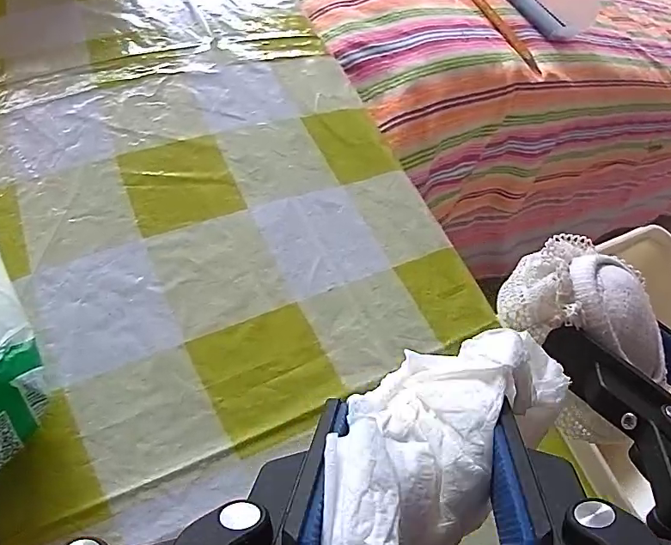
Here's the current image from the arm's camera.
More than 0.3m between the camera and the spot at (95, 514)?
no
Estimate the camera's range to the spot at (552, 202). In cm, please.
63.1cm
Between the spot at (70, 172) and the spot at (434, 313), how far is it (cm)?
20.4cm
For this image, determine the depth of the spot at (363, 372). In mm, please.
239mm
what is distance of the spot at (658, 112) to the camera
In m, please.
0.589m
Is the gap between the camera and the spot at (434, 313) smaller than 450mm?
yes
